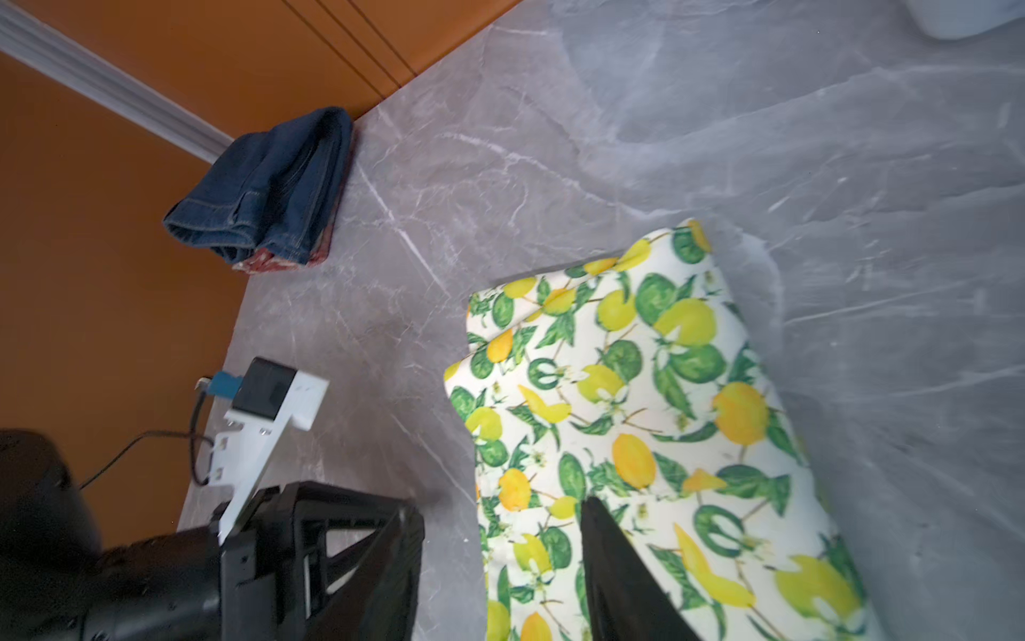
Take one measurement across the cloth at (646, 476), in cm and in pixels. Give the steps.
True span ~ 17.9 cm
Edges: (480, 534), (790, 427)
Span in pixels = sqrt((790 - 480)**2 + (534 - 427)**2) = 328 px
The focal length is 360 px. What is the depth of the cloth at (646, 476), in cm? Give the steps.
Depth = focal length * true span / span in pixels = 360 * 17.9 / 328 = 19.6 cm
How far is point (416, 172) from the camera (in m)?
0.427
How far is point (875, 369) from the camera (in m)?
0.161
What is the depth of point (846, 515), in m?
0.154
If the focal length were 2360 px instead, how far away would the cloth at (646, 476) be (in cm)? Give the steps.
Depth = focal length * true span / span in pixels = 2360 * 17.9 / 328 = 128.8 cm
